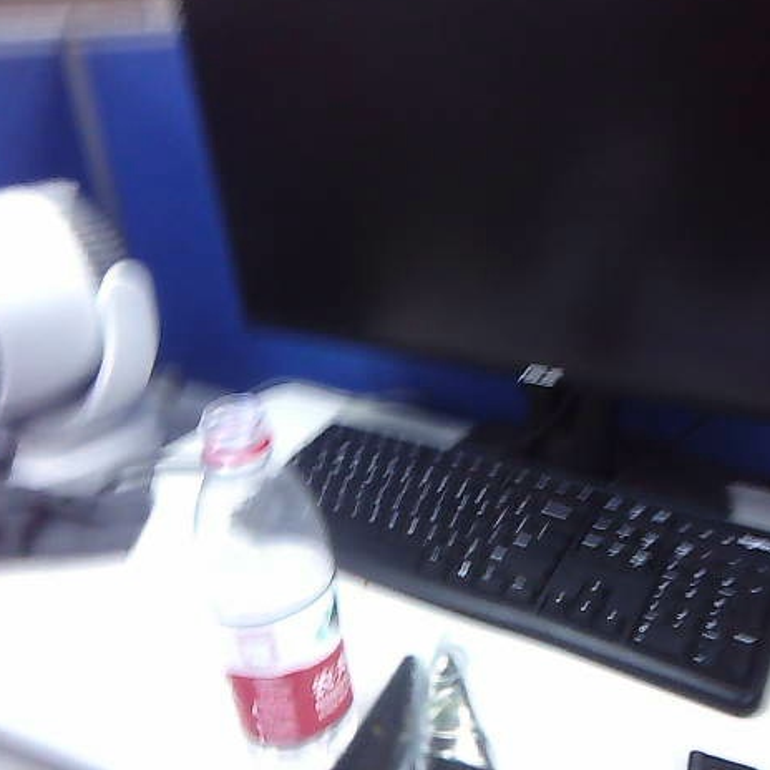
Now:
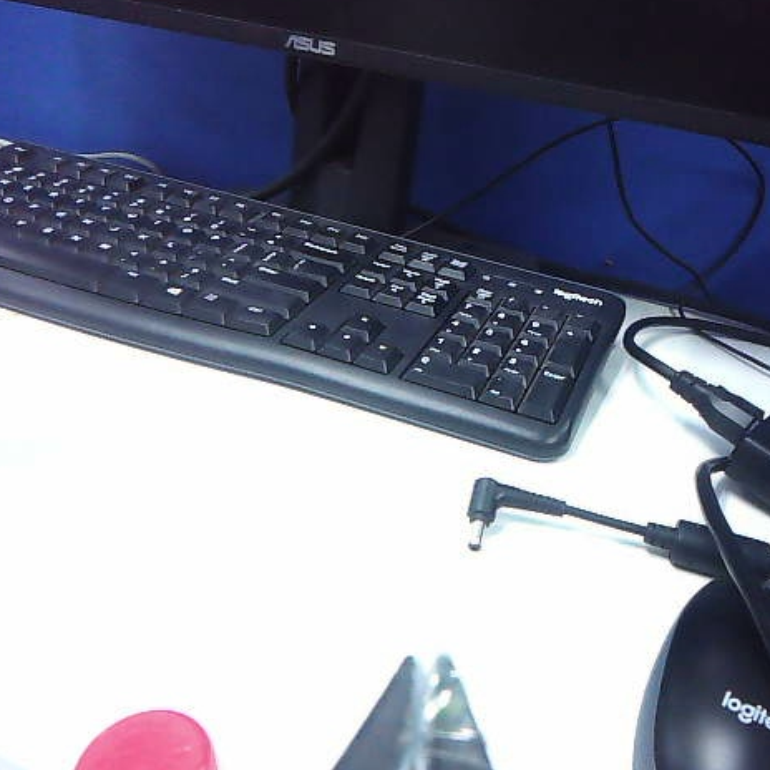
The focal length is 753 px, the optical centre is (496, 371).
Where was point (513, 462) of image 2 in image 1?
[719, 717]
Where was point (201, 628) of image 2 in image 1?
out of view
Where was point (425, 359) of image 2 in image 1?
[643, 626]
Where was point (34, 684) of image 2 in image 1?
out of view
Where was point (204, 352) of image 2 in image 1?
[488, 621]
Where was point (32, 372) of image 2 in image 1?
[384, 644]
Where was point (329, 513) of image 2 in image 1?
out of view
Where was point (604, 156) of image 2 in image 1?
out of view
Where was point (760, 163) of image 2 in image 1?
out of view
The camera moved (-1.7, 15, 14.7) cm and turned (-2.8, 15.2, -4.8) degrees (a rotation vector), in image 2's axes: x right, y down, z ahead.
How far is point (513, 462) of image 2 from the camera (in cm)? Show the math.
In image 1: (719, 717)
Lens distortion: small
Corrected for the turn = (719, 717) rotated by (2.8, -15.2, 4.8) degrees = (485, 670)
Parallax in y = 670 - 462 = 208 px
Pixels from centre = 670 - 371 = 299 px
Depth = (focal length * move down - pixels from centre * move ahead) / parallax = (753 * 15 - 299 * 14.7) / 208 = (11295 - 4395.3) / 208 = 6899.7 / 208 = 33.2 cm
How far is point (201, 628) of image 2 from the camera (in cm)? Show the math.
In image 1: out of view, so can't triangulate
Estimated depth: about 23.2 cm
